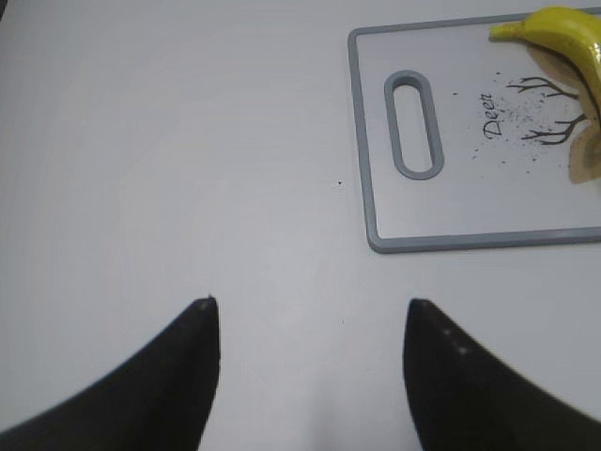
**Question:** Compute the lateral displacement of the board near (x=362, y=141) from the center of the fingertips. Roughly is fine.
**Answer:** Right by 46mm.

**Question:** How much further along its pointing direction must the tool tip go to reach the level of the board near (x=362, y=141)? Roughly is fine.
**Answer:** 292mm.

